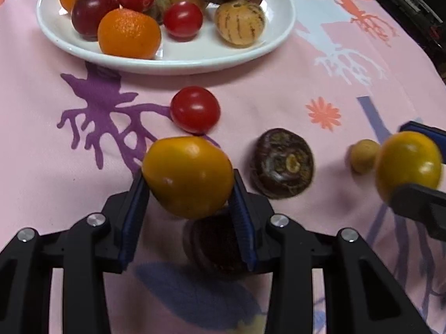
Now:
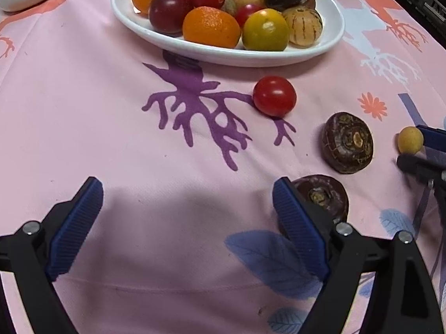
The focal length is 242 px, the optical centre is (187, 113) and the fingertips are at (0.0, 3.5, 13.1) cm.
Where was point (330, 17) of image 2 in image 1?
[278, 10]
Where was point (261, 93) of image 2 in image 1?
[179, 108]
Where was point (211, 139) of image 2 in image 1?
[122, 161]
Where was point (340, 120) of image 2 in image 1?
[273, 139]
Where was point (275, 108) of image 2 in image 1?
[194, 124]
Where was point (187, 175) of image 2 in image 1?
[95, 201]
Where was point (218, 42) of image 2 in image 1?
[130, 52]
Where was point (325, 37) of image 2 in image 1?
[269, 34]
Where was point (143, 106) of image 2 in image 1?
[57, 123]
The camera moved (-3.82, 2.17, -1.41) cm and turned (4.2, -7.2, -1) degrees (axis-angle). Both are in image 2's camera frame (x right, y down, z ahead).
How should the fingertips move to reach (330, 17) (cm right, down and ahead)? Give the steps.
In image 1: (278, 10)
Lens distortion: too large to triangulate
Depth by eye ≈ 22.0 cm
Right of the camera ≈ 16.0 cm
Down from the camera ≈ -10.8 cm
From the fingertips = (right, down, depth) - fingertips = (16.0, -10.8, 22.0) - (0.0, 3.5, 13.1) = (16.0, -14.3, 8.9) cm
Between the fingers? no
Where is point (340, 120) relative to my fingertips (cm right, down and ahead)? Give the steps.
In image 1: (273, 139)
Lens distortion: large, but it mostly cancels out here
Without the rotation = (273, 139) rotated by (-4.2, 7.2, 1) degrees = (310, 161)
Disparity in y = 161 - 120 = 41 px
Pixels from centre = 161 - 113 = 48 px
Depth = (focal length · move down - pixels from centre · move ahead) / disparity = (242 · 2.17 - 48 · (-1.41)) / 41 = (525.14 - (-67.68)) / 41 = 592.82 / 41 = 14.5 cm
Right of the camera ≈ 10.8 cm
Down from the camera ≈ 0.5 cm
From the fingertips = (right, down, depth) - fingertips = (10.8, 0.5, 14.5) - (0.0, 3.5, 13.1) = (10.8, -3.0, 1.4) cm
Between the fingers? no
